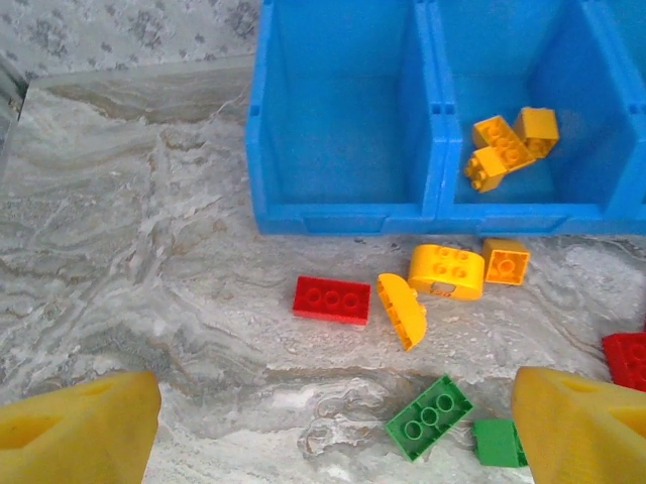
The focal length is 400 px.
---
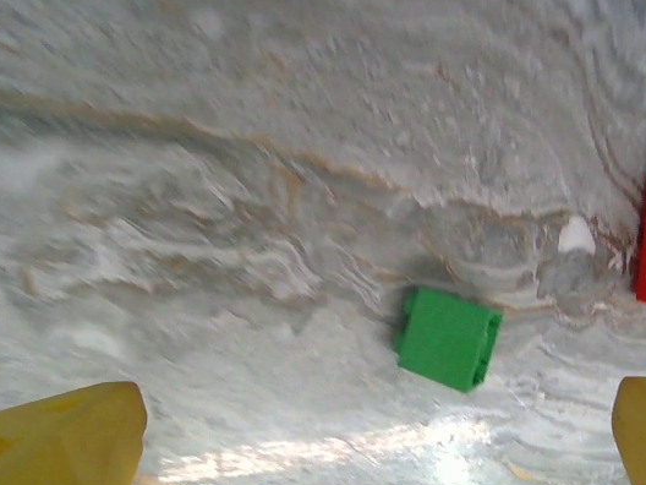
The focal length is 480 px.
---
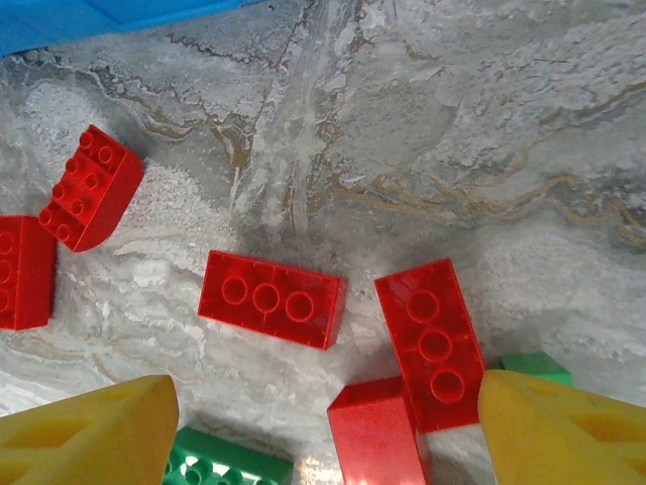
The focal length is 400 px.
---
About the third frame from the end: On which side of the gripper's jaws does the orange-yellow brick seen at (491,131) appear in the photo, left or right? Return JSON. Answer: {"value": "right"}
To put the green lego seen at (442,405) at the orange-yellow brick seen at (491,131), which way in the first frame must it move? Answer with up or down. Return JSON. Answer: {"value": "up"}
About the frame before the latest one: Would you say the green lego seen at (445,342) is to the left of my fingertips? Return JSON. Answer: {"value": false}
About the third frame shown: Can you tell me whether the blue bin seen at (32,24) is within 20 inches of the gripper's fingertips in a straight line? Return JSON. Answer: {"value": true}
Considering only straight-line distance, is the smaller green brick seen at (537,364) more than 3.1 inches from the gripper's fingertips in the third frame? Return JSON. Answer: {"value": true}
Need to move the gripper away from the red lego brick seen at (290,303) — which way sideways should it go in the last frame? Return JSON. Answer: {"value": "right"}
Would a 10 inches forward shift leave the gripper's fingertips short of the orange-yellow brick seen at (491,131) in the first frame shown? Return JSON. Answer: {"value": true}
